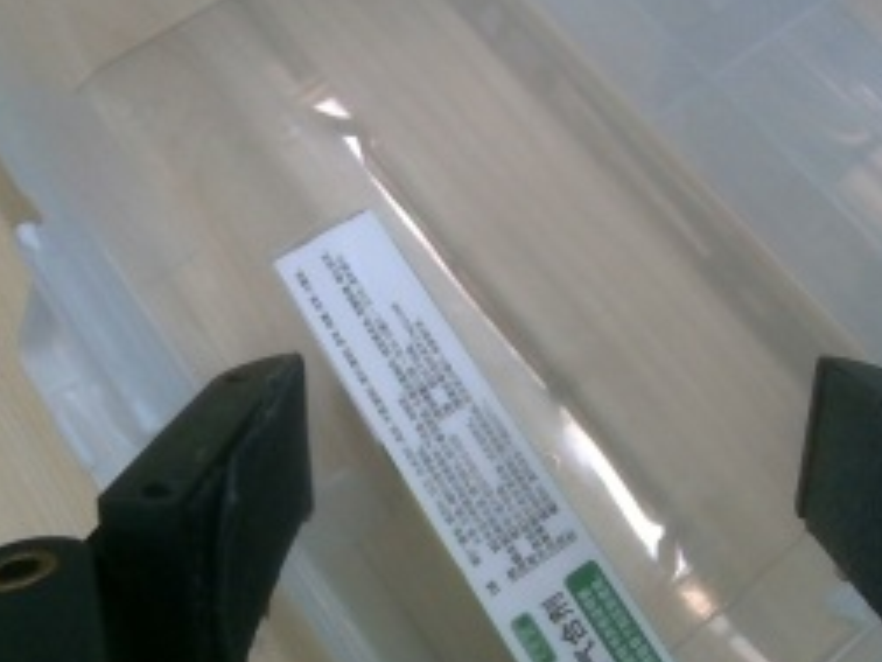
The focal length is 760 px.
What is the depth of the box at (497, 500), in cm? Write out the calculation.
True span ≈ 2.6 cm
Opposite edges: (441, 539), (543, 470)
Span in the image = √((543 - 441)² + (539 - 470)²) = 123 px
Distance from the camera = focal length · true span / span in the image = 760 · 2.6 / 123 = 16.1 cm
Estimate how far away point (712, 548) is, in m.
0.255
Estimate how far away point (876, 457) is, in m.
0.088
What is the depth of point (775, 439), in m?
0.266
